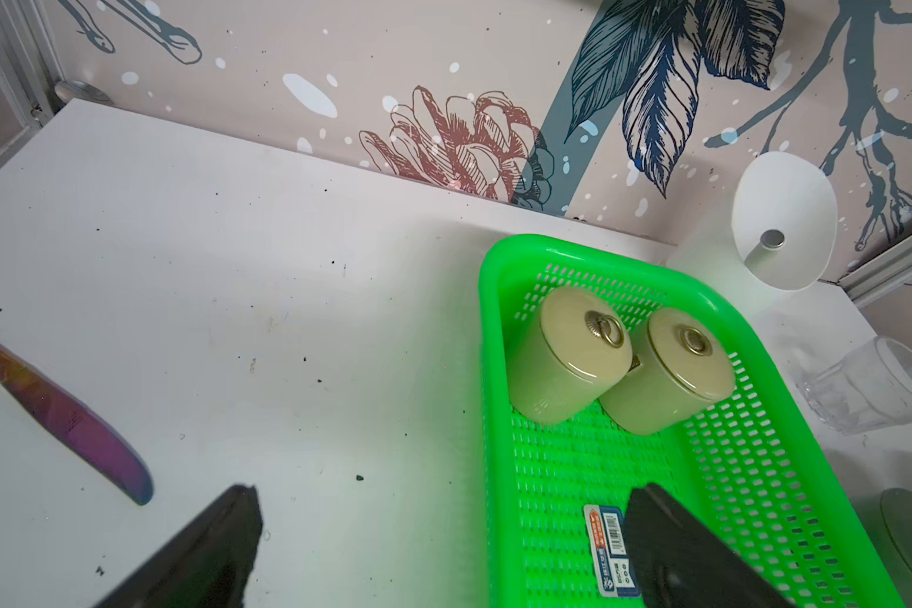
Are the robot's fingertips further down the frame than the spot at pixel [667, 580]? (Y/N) N.
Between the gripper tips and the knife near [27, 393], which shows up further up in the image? In the image, the knife near [27, 393] appears further up.
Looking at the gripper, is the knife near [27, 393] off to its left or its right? Left, judging by the image.
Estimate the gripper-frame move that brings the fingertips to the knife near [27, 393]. Shift 0.264 meters to the left, 0.088 meters down and 0.130 meters forward.
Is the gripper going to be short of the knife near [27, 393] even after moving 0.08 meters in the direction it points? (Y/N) Y
